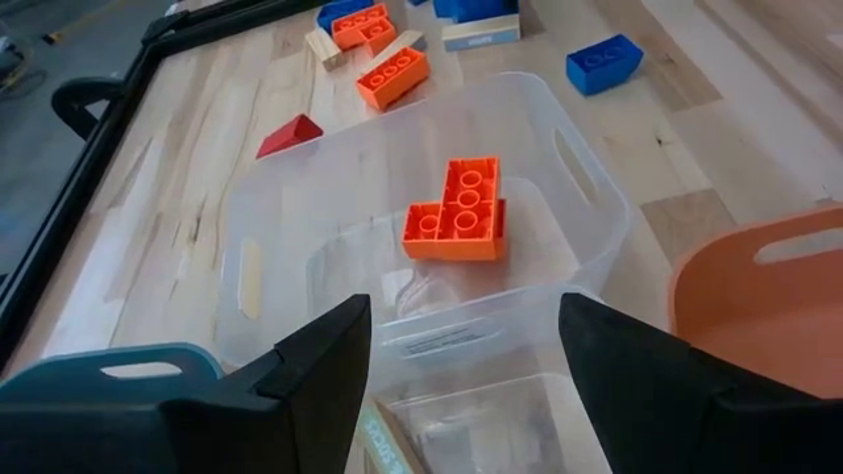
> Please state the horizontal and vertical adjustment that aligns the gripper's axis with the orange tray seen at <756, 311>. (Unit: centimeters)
right by 14.9 centimetres, down by 4.6 centimetres
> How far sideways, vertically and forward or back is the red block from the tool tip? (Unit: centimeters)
left by 12.4 centimetres, up by 1.8 centimetres, forward by 29.5 centimetres
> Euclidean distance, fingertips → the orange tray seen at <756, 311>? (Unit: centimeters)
17.7 centimetres
